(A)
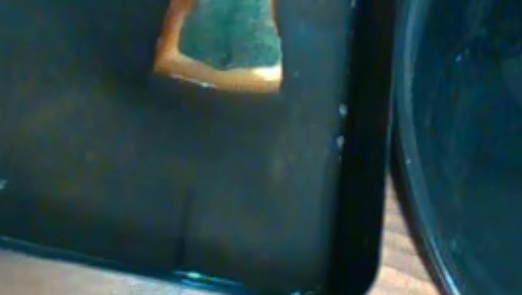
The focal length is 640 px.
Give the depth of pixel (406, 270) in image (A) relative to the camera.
Around 308 millimetres.
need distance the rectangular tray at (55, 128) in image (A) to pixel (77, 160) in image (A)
Roughly 17 millimetres.
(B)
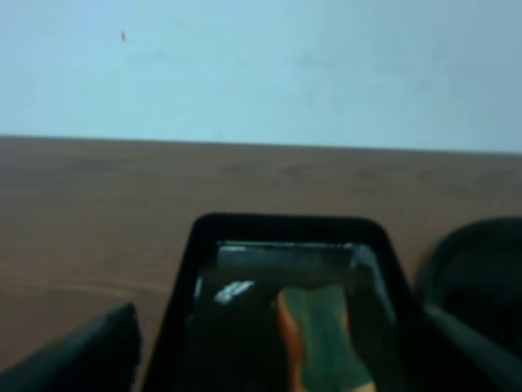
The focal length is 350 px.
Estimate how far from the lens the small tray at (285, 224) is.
Depth: 358 millimetres.
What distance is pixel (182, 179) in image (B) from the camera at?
498 millimetres.
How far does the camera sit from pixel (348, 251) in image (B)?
Estimated at 366 millimetres.
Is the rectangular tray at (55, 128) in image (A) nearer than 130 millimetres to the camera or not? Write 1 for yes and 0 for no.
0
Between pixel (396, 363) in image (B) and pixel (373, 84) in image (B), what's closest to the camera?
Pixel (396, 363) in image (B), I think.
